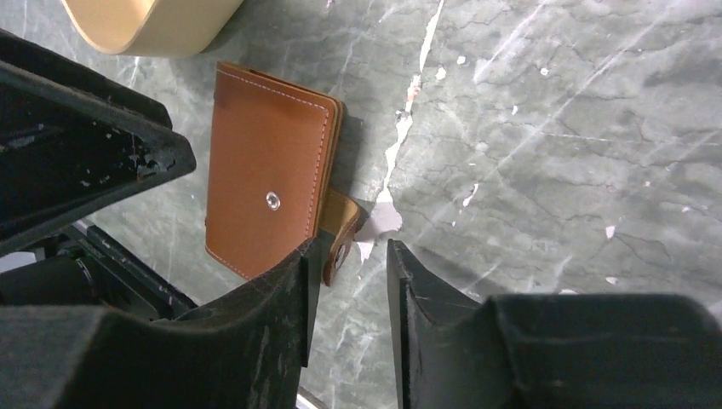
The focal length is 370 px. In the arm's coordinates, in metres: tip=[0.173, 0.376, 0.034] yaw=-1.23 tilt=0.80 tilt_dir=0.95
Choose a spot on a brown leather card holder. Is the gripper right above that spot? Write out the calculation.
Brown leather card holder: pixel (274, 202)
Where the gripper would land: (382, 232)
Error right in the image ~ -0.045 m
Error up in the image ~ 0.014 m
Image right, in the arm's axes = (cos(yaw), sin(yaw)) = (cos(-1.23), sin(-1.23)) = (0.334, -0.942)
Image up, in the arm's axes = (-sin(yaw), cos(yaw)) = (0.942, 0.334)
Move = error right * image right + error up * image up = -0.045 * (0.334, -0.942) + 0.014 * (0.942, 0.334) = (-0.002, 0.047) m
Target = tip + move = (0.173, 0.376) + (-0.002, 0.047) = (0.171, 0.423) m
Distance to move = sqrt((-0.002)**2 + 0.047**2) = 0.047 m
Lined up (within 0.02 m)? 0.047 >= 0.02, so no
